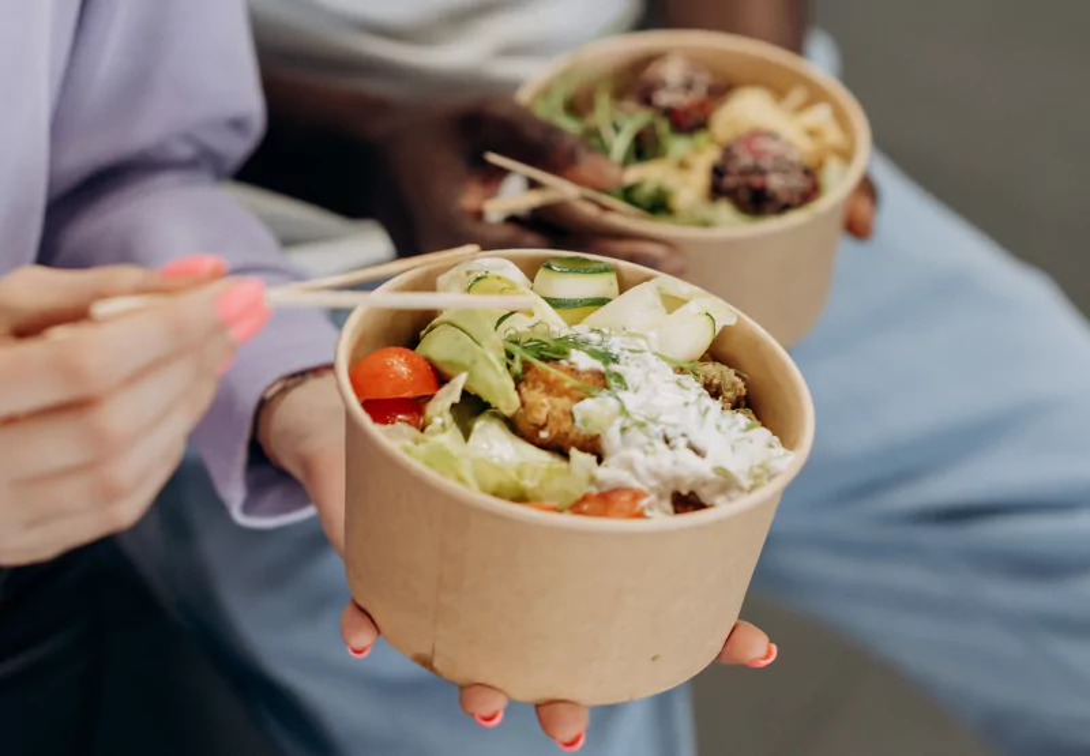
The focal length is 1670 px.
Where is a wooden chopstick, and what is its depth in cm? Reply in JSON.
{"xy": [331, 303], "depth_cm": 51.4}
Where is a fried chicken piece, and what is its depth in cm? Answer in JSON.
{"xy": [555, 407], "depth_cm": 55.9}
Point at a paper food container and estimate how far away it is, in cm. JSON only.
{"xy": [553, 561], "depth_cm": 53.1}
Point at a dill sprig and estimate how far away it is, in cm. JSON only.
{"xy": [557, 353], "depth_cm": 57.5}
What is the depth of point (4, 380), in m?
0.518
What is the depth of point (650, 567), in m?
0.535
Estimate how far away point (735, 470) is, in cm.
54.3
